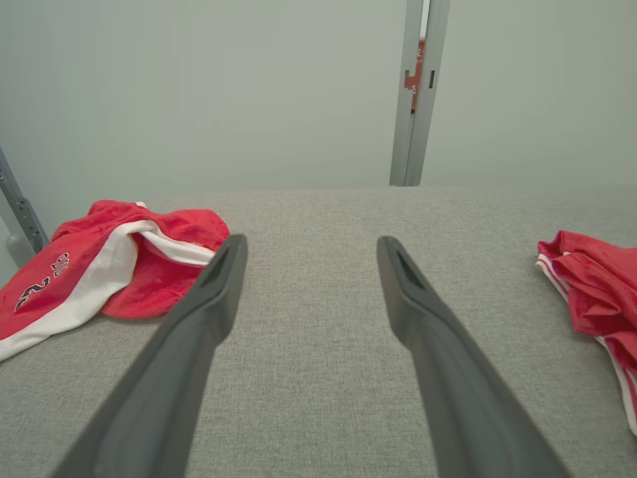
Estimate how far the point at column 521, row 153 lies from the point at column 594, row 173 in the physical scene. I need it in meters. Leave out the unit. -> 0.209
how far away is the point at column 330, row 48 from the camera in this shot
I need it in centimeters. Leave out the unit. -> 64.5
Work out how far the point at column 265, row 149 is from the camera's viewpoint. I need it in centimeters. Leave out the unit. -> 75.3
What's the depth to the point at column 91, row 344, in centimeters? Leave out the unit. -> 24.8
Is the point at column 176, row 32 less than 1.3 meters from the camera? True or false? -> true
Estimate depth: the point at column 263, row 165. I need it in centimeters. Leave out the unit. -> 77.5
